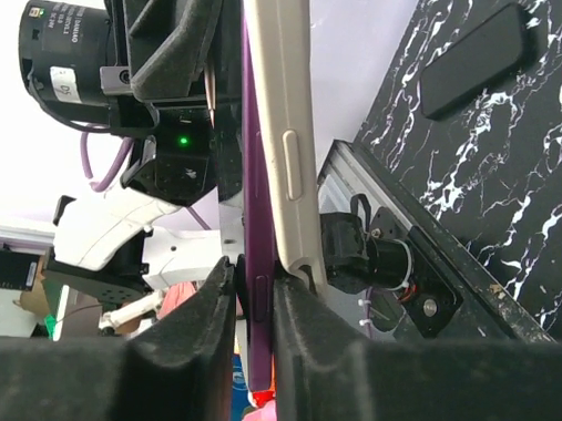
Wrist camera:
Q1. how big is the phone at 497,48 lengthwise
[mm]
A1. 151

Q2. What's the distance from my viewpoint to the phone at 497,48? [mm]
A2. 465

